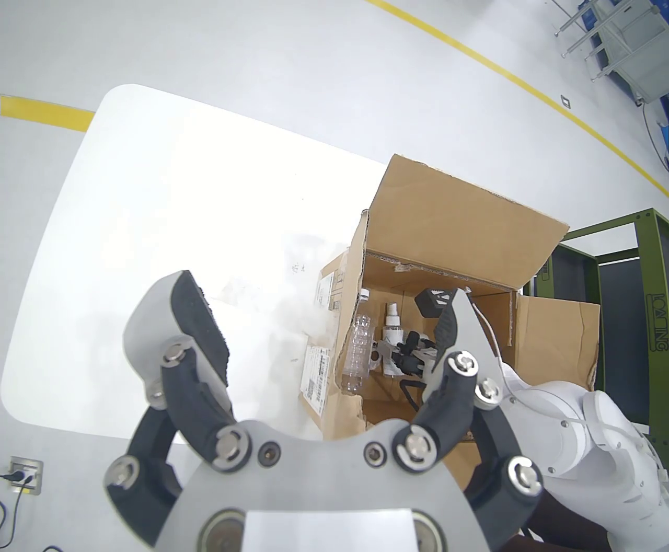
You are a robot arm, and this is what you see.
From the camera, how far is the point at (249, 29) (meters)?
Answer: It's 1.202m away.
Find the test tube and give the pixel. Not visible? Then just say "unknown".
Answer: unknown
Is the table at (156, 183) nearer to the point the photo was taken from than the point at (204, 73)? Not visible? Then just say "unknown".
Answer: Yes.
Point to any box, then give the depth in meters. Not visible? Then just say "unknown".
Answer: (460, 230), 0.330m
